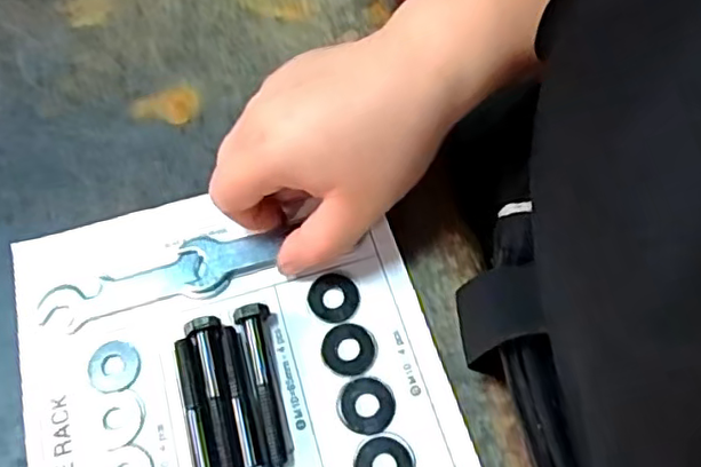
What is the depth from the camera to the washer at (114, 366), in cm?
32.8
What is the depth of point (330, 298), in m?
0.333
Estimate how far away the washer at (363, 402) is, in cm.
30.9
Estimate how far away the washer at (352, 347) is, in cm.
32.1
